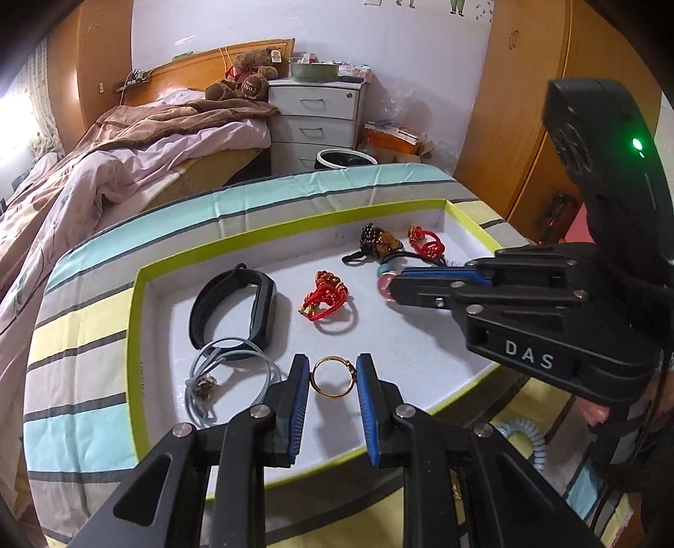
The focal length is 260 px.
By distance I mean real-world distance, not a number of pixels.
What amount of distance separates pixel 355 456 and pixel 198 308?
125 mm

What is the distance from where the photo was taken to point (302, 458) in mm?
113

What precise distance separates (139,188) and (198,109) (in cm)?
61.9

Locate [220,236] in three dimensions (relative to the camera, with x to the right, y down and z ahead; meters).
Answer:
(-0.104, -0.053, 0.216)

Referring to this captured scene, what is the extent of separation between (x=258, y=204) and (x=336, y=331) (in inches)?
6.56

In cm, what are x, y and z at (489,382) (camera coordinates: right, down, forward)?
(10.5, 5.9, 14.6)

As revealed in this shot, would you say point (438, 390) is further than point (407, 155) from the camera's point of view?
No

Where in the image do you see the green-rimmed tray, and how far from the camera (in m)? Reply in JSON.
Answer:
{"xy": [136, 337], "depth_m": 0.119}

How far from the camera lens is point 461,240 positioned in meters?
0.229

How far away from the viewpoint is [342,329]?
0.164 meters

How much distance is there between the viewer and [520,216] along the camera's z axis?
0.717 meters

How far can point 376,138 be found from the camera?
113.3 centimetres

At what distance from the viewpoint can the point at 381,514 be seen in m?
0.096

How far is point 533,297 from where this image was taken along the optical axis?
0.081 m

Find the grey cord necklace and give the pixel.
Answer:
(228, 380)

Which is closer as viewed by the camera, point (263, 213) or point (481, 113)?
point (263, 213)

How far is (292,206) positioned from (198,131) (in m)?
0.767

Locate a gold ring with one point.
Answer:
(332, 376)

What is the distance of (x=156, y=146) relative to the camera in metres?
0.548

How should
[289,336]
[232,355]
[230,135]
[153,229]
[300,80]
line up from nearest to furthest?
1. [232,355]
2. [289,336]
3. [153,229]
4. [230,135]
5. [300,80]
